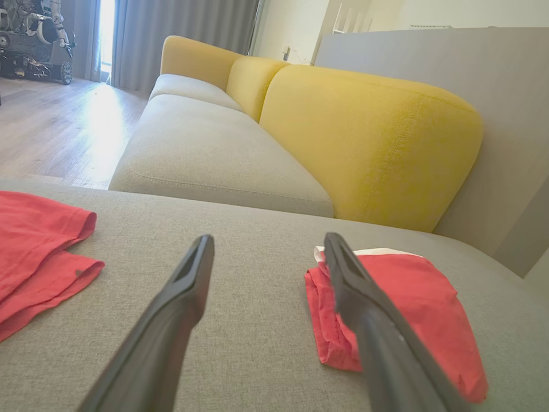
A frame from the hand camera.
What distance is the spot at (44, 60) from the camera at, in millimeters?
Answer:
I'd estimate 2478 mm.
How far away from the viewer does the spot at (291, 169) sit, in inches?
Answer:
33.9 in.
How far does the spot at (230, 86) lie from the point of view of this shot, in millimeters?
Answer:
About 2458 mm.
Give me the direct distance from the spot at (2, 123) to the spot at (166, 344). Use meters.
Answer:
My estimate is 2.017 m.
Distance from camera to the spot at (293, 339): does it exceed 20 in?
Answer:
no
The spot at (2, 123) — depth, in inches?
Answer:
It's about 55.5 in away.
